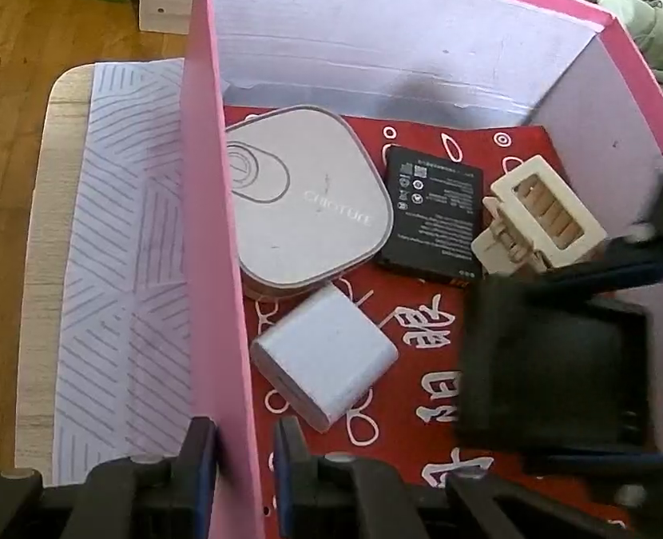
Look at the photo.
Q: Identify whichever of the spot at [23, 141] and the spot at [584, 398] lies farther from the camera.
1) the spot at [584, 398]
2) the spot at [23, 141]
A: 2
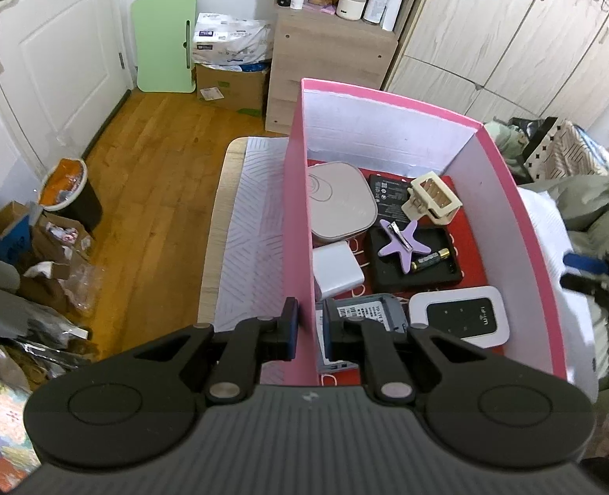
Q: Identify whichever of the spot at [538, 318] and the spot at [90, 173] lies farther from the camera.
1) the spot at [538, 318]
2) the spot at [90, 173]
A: 2
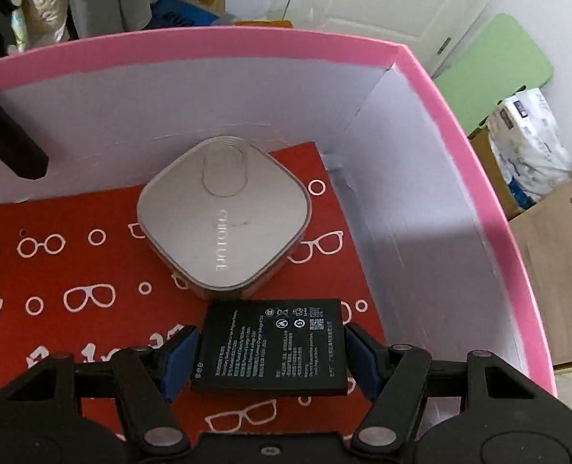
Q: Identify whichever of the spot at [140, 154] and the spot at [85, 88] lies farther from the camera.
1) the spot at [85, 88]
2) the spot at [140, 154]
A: 2
